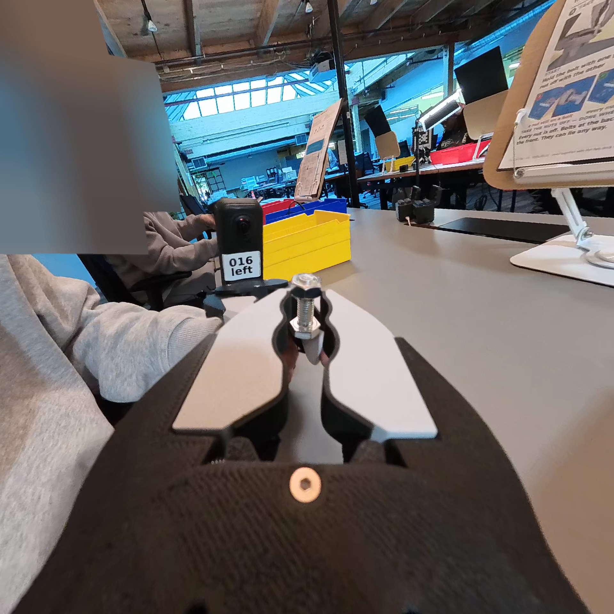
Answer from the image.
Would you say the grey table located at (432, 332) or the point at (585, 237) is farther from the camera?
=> Of the grey table located at (432, 332) and the point at (585, 237), the camera is farther from the point at (585, 237).
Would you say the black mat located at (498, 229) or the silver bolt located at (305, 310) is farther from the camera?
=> Of the black mat located at (498, 229) and the silver bolt located at (305, 310), the camera is farther from the black mat.
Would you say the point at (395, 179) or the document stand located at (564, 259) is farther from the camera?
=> Of the point at (395, 179) and the document stand located at (564, 259), the camera is farther from the point at (395, 179).
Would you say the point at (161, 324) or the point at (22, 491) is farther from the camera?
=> Of the point at (161, 324) and the point at (22, 491), the camera is farther from the point at (161, 324).
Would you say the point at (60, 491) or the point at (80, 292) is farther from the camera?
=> Of the point at (60, 491) and the point at (80, 292), the camera is farther from the point at (80, 292).
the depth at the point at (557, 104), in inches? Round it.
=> In this image, the depth of the point at (557, 104) is roughly 13 in.
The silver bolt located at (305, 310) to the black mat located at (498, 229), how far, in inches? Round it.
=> The segment joining the silver bolt located at (305, 310) and the black mat located at (498, 229) has a length of 25 in.
